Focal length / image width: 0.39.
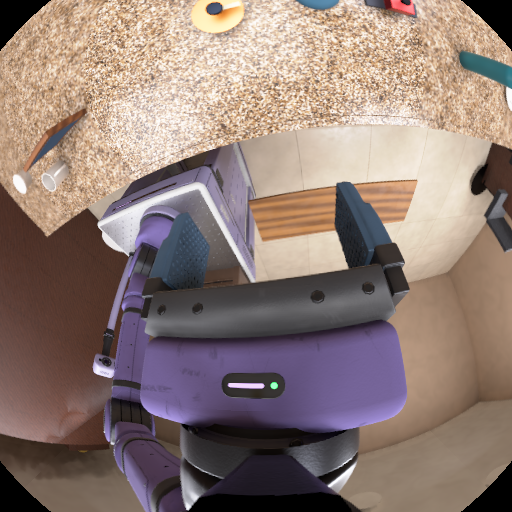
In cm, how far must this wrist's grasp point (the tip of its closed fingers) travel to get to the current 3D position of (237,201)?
98.6

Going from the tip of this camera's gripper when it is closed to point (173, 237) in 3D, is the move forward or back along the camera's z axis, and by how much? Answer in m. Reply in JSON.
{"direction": "back", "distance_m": 0.019}

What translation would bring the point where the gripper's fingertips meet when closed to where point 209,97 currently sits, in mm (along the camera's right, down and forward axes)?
(-124, -379, 252)

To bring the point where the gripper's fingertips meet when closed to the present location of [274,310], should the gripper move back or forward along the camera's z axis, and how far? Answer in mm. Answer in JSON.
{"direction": "back", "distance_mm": 66}

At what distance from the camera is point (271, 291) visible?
0.067 m

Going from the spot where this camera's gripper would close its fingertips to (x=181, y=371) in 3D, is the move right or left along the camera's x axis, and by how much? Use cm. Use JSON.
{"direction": "left", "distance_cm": 3.1}

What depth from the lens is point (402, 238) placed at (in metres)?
2.183

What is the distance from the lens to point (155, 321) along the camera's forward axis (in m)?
0.071

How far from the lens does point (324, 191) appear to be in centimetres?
60.8

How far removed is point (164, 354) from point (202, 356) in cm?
1.6

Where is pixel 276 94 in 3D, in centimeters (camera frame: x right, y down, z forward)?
(5.2, -40.6, 37.9)

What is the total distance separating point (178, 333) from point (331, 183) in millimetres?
1822

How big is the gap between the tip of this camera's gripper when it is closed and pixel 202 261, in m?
0.052

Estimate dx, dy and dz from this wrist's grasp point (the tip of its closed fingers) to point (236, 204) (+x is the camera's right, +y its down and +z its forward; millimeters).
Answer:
(-111, -252, 909)

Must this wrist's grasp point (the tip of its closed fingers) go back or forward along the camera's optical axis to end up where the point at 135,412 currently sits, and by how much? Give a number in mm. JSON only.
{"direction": "forward", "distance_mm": 117}

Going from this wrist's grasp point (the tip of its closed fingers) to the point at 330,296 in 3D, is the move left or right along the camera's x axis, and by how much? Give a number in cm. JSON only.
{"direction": "right", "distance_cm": 1.9}

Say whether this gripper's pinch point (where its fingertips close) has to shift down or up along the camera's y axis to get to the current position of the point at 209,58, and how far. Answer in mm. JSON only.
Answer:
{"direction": "up", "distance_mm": 443}

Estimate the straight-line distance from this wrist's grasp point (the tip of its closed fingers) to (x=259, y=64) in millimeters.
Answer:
466

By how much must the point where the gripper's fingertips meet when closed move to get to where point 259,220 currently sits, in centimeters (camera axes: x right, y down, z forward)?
(0.7, -10.6, 59.4)

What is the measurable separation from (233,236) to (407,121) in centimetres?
77.7
